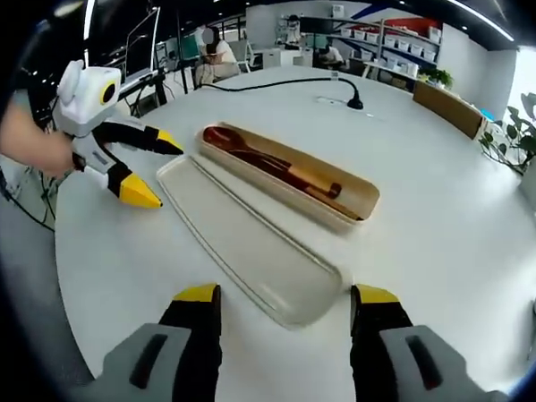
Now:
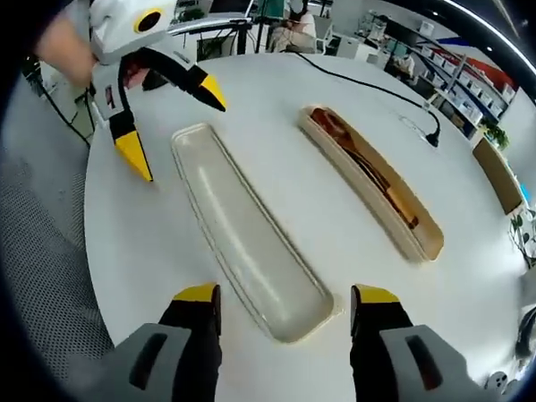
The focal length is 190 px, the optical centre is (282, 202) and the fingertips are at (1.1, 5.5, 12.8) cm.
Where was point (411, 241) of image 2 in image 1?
[328, 211]
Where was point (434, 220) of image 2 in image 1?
[362, 178]
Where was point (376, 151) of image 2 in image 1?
[269, 140]
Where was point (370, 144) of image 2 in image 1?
[261, 136]
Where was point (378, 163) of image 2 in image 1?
[274, 149]
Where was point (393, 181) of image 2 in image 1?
[295, 159]
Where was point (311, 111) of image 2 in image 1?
[202, 134]
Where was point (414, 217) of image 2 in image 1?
[333, 184]
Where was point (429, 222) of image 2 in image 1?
[357, 181]
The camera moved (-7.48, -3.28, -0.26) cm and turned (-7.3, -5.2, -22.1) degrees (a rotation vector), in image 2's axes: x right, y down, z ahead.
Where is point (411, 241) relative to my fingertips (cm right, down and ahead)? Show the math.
Match in image 1: (328, 211)
Lens distortion: too large to triangulate
Estimated depth ≈ 14.7 cm
Right of the camera ≈ 12.2 cm
Down from the camera ≈ 3.7 cm
From the fingertips = (right, down, depth) - fingertips = (12.2, 3.7, 14.7) - (1.1, 5.5, 12.8) = (11.1, -1.8, 1.9) cm
Is that point where the fingertips would close? no
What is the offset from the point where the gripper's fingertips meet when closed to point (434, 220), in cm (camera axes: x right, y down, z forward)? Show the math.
Match in image 1: (362, 178)
Lens distortion: too large to triangulate
Estimated depth ≈ 15.8 cm
Right of the camera ≈ 16.7 cm
Down from the camera ≈ 2.0 cm
From the fingertips = (right, down, depth) - fingertips = (16.7, 2.0, 15.8) - (1.1, 5.5, 12.8) = (15.6, -3.5, 3.0) cm
Is that point where the fingertips would close? no
